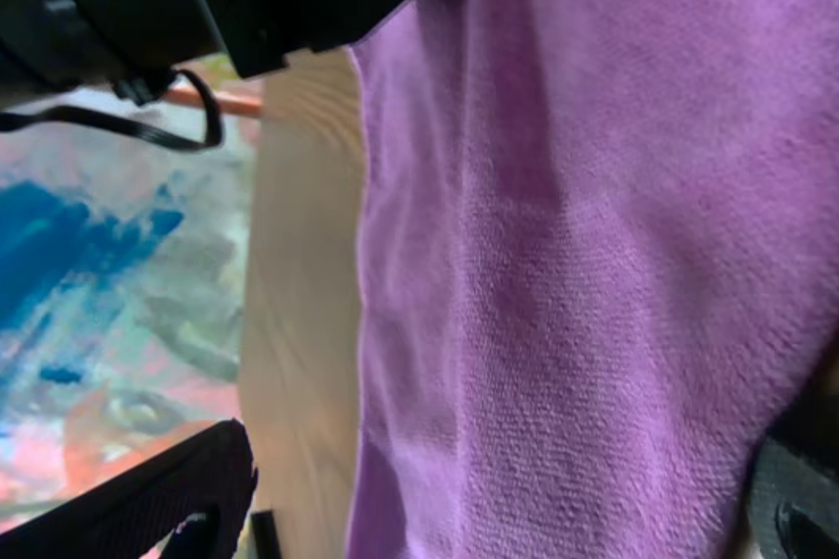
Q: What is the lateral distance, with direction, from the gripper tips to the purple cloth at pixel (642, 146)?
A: 4cm to the right
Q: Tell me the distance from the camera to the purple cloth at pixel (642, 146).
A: About 12cm
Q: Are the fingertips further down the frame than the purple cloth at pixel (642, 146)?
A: Yes
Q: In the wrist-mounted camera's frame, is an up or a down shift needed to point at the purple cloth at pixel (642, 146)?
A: Up
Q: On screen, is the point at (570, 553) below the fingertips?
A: Yes
